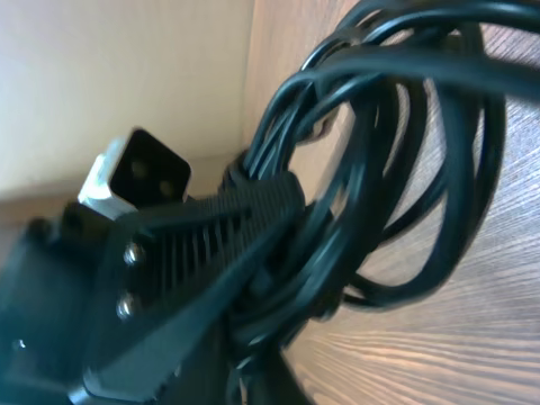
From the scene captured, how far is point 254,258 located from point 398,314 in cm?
24.3

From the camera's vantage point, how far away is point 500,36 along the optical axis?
0.174m

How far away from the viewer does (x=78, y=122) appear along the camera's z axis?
0.735 m

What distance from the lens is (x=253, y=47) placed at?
63.6 centimetres

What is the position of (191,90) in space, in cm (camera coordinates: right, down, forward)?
(-16.0, -22.8, 73.1)

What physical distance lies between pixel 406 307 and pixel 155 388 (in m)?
0.233

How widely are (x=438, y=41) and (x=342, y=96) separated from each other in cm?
2.5

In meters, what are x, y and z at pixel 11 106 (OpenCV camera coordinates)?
(-0.497, -0.185, 0.656)

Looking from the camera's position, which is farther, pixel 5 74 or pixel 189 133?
pixel 189 133

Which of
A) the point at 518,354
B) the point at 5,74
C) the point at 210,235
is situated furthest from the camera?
the point at 5,74

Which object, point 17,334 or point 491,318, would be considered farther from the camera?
point 491,318

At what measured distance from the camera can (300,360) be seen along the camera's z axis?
0.686 meters

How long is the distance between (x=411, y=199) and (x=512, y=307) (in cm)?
9.1

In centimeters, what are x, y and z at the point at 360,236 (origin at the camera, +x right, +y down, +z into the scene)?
(2.3, 0.9, 9.7)

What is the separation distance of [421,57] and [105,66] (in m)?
0.669

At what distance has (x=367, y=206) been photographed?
0.318 ft

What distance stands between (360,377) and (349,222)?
0.374 meters

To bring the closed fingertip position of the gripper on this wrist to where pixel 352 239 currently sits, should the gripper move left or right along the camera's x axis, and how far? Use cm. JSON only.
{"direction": "right", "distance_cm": 3.0}

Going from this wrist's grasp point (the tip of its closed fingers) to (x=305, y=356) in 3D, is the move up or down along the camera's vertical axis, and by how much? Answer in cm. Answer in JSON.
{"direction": "down", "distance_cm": 23.6}

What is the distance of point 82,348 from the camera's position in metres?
0.108

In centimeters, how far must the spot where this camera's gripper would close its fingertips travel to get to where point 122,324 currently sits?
3.6

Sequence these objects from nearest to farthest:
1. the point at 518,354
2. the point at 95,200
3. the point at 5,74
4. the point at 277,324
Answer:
the point at 277,324
the point at 95,200
the point at 518,354
the point at 5,74

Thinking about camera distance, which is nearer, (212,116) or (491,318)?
(491,318)

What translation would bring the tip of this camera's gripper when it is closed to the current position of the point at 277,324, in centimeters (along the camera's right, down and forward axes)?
(1.0, -0.3, 0.0)

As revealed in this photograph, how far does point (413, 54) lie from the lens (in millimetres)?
85

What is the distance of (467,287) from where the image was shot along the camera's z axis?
0.732ft

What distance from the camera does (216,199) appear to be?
12.2 cm
